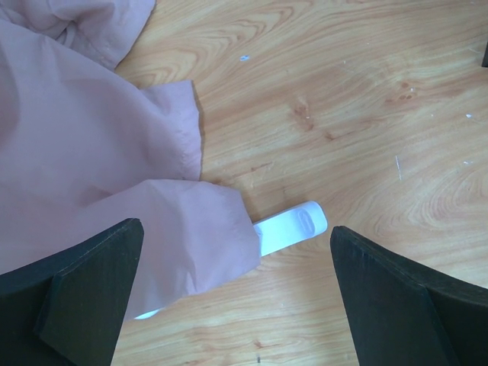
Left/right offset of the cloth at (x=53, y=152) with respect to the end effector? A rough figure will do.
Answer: Left: 16 cm.
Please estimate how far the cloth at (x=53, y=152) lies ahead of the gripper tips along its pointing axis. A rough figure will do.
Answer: ~12 cm.
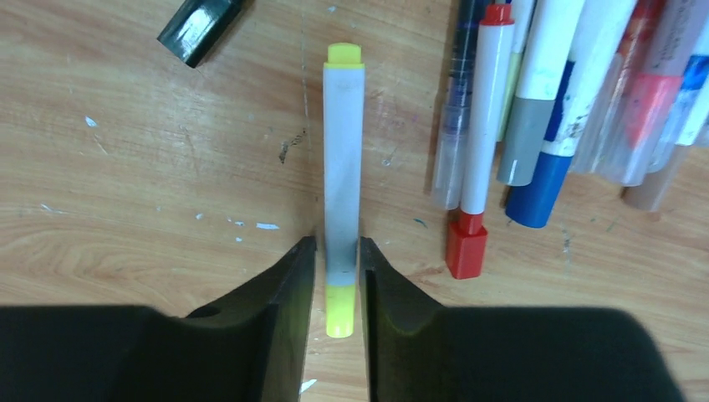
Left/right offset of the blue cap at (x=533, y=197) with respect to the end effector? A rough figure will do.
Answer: Right: 8 cm.
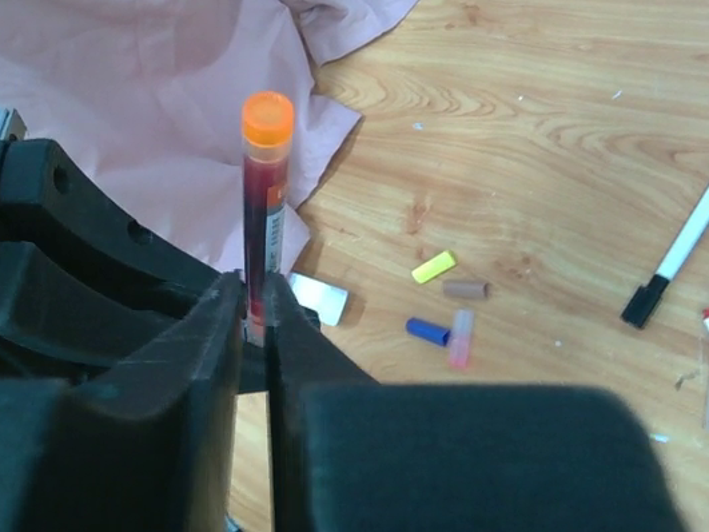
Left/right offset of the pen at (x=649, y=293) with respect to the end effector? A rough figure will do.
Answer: Right: 22 cm.
